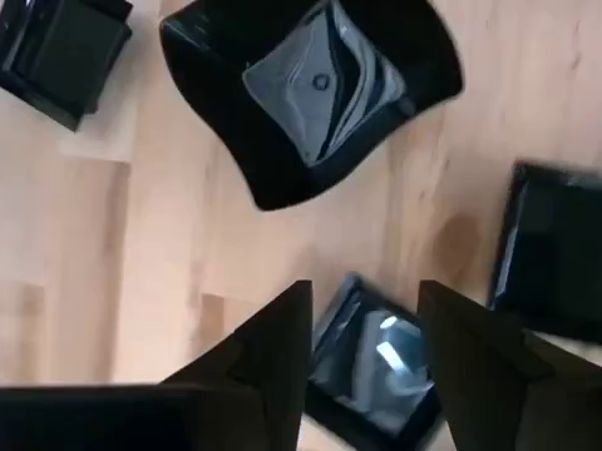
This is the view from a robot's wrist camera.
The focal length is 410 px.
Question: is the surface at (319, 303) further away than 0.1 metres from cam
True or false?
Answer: True

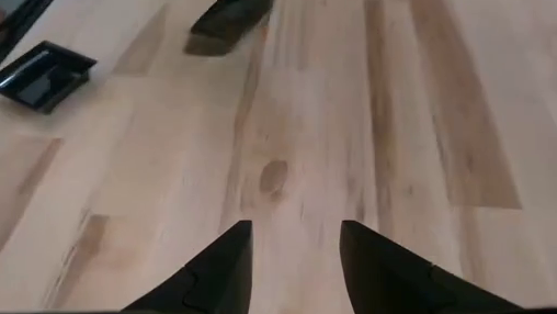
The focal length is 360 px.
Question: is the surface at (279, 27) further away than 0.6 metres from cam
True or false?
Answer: False

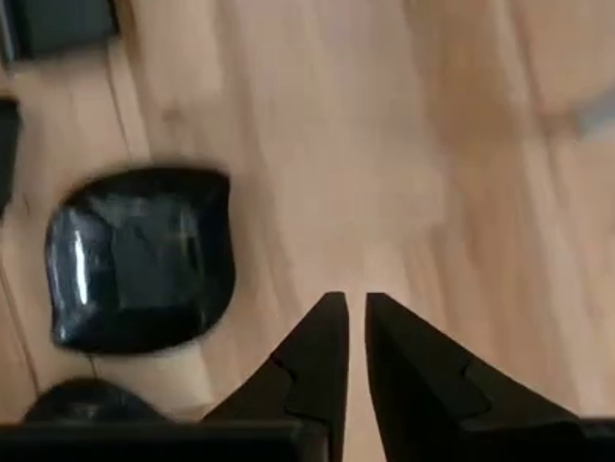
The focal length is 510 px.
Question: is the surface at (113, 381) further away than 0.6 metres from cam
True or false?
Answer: False

